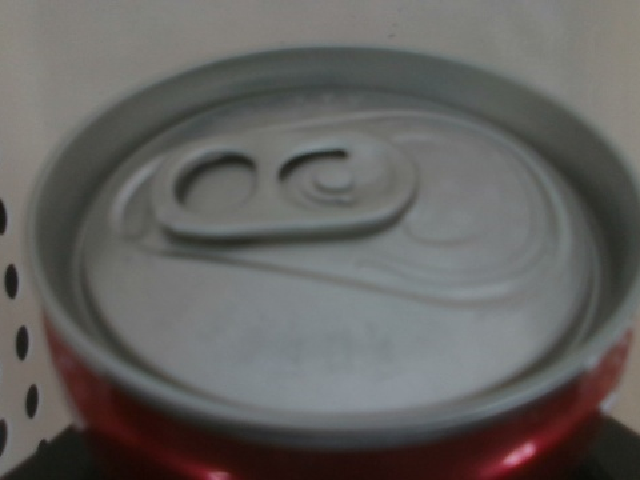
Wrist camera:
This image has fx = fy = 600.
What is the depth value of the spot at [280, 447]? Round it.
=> 8 centimeters
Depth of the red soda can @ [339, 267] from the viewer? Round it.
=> 15 centimeters
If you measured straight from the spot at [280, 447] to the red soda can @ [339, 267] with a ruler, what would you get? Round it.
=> 8 centimeters
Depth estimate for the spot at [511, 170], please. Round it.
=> 17 centimeters
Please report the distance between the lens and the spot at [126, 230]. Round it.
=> 15 centimeters
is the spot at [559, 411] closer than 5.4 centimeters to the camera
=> No
